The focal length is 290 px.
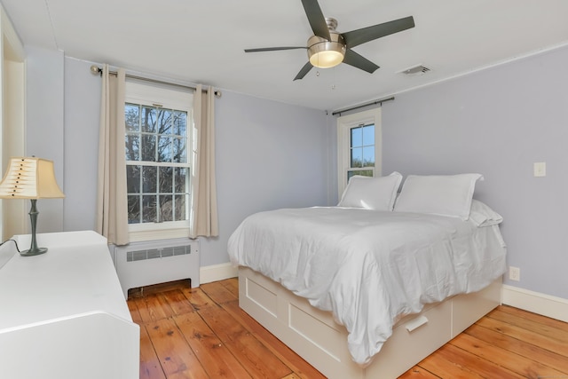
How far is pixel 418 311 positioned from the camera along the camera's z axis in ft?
5.22

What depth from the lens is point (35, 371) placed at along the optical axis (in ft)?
1.95

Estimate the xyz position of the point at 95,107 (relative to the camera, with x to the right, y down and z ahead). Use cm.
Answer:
(-180, -78, 272)

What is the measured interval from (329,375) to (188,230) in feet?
7.12

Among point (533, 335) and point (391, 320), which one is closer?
point (391, 320)

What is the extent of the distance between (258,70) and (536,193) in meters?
2.76

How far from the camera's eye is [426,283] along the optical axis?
1.66 metres

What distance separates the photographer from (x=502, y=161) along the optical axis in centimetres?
266

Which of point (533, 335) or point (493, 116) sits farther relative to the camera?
point (493, 116)

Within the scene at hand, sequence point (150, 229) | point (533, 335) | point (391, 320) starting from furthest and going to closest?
point (150, 229), point (533, 335), point (391, 320)

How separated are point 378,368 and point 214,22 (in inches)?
95.6

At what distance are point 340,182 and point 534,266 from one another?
240cm

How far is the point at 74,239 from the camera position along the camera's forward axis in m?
1.76

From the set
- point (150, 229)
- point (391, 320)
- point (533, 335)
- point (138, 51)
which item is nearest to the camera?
point (391, 320)

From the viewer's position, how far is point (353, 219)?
7.04 feet

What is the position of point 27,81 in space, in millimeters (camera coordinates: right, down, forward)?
(-2129, -900, 2371)

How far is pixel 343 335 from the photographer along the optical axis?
1.54 meters

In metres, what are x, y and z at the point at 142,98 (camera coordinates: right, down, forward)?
(-1.48, -0.96, 2.98)

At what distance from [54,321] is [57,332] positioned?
2cm

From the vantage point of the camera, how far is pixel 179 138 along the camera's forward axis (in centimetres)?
326

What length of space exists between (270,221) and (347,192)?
1.37 m

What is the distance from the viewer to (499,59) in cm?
262

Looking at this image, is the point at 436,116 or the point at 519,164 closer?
the point at 519,164
